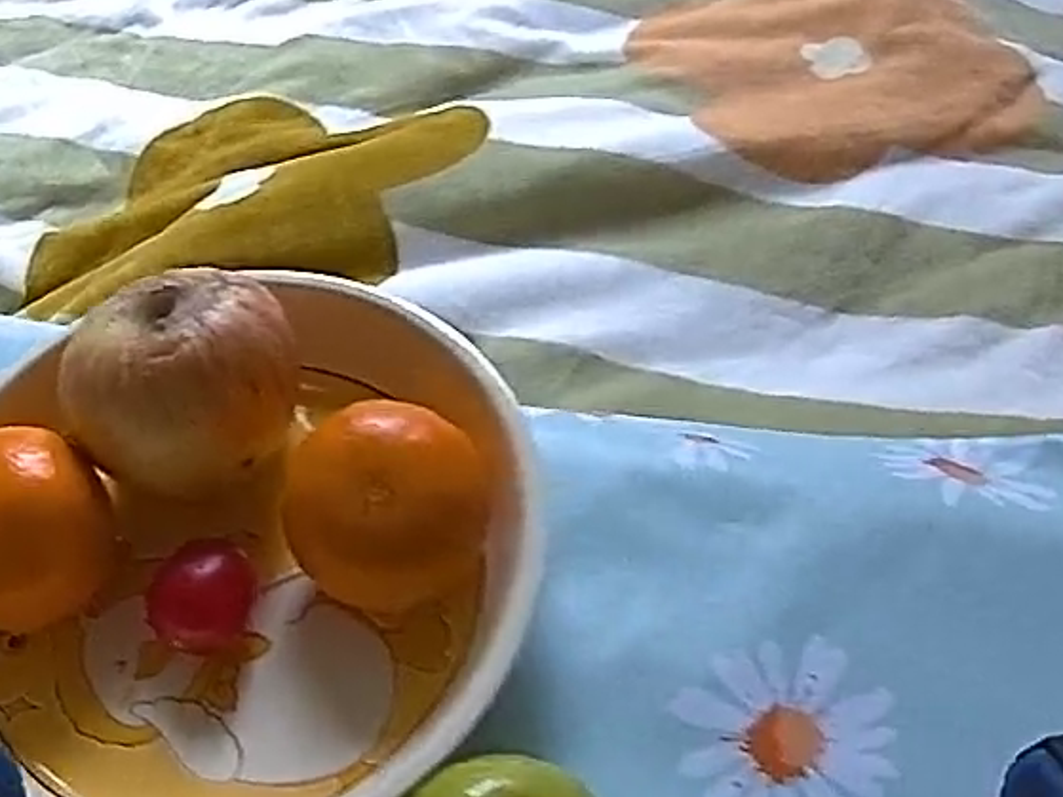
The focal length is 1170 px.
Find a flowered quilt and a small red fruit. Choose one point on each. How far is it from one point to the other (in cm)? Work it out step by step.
Flowered quilt: at (927, 111), depth ≈ 70.8 cm
Small red fruit: at (196, 600), depth ≈ 31.3 cm
Difference in the image plane ≈ 43.9 cm
Depth difference = 70.8 - 31.3 = 39.5 cm
Total distance = sqrt(difference in the image plane^2 + depth difference^2) = sqrt(43.9^2 + 39.5^2) = 59.1 cm
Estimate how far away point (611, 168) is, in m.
0.680
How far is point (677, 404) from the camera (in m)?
0.605
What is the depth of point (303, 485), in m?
0.309
